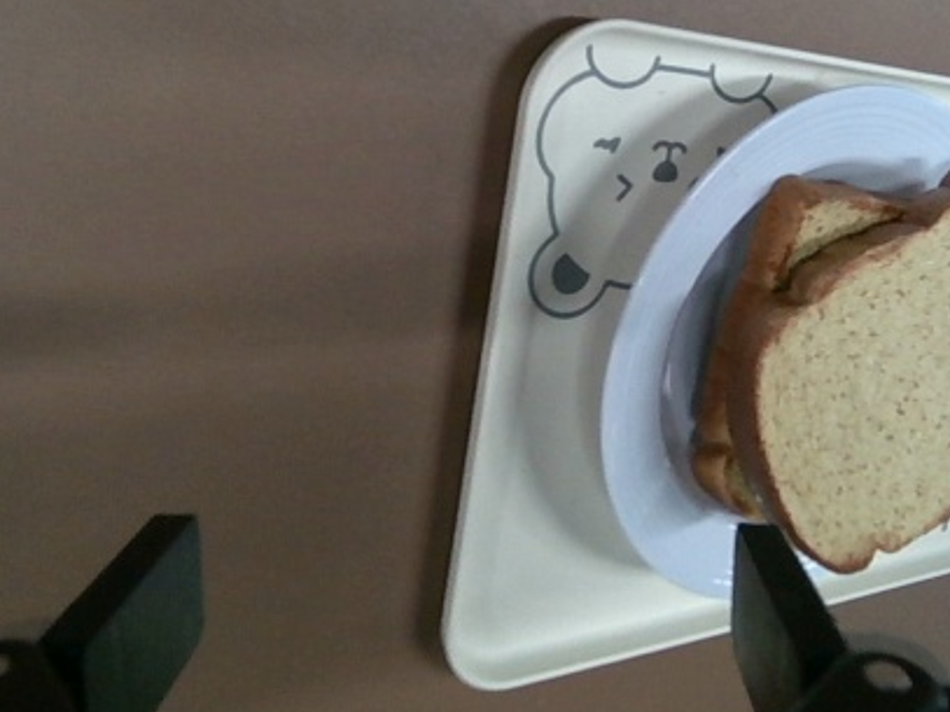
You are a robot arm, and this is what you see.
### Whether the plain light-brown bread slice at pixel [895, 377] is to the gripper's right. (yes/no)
Yes.

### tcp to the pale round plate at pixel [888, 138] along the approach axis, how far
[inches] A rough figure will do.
Estimated 8 in.

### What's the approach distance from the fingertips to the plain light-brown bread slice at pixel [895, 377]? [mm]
Roughly 162 mm ahead of the tips.

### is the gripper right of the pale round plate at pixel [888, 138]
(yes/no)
No.

